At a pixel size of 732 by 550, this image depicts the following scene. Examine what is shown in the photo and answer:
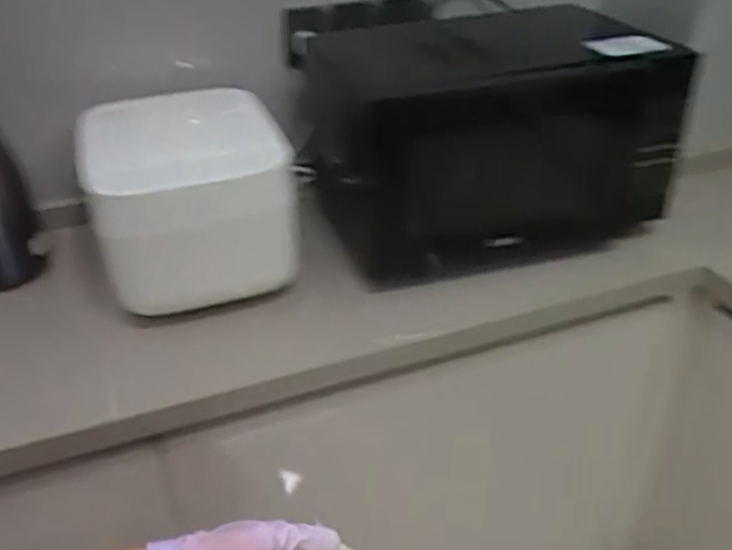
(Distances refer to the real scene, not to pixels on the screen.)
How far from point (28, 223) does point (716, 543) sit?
119.5 cm

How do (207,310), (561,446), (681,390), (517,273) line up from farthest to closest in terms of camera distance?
(561,446) → (681,390) → (517,273) → (207,310)

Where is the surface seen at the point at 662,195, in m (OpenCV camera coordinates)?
(0.415, -0.111, 1.004)

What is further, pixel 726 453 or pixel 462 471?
pixel 462 471

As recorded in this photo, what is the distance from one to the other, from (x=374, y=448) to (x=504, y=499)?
275 millimetres

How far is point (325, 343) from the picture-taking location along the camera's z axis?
1033 mm

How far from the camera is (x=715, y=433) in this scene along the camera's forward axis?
1126 millimetres

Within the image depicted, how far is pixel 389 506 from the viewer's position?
1500mm

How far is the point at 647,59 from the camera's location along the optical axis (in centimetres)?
88.5

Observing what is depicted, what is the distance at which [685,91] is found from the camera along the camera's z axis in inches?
36.78

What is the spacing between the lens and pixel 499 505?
142.1cm

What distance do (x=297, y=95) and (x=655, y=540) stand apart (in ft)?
3.306

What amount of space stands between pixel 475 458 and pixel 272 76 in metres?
0.809

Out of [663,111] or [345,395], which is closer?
[663,111]

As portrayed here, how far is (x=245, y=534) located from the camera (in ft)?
1.535

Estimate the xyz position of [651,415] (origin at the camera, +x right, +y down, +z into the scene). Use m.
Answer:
(0.472, 0.232, 1.185)

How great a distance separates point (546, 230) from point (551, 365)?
0.292m

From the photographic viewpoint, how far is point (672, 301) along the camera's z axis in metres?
1.017

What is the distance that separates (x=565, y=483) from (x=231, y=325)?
717mm

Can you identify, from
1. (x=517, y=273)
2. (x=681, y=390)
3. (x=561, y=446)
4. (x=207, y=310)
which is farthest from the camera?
(x=561, y=446)

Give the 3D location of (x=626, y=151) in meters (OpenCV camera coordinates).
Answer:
(0.352, -0.166, 0.969)

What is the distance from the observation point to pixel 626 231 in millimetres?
1037

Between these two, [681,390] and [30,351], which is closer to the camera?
[30,351]
